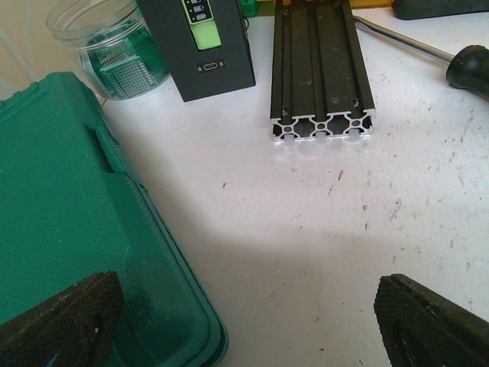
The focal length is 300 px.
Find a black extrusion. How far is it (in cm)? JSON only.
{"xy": [321, 69], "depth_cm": 19.2}
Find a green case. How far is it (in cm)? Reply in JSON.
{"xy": [69, 222], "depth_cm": 13.2}
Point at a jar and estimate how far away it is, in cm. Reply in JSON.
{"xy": [106, 46], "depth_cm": 22.1}
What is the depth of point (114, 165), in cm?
15.1
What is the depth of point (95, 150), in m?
0.155
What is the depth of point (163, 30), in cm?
18.3
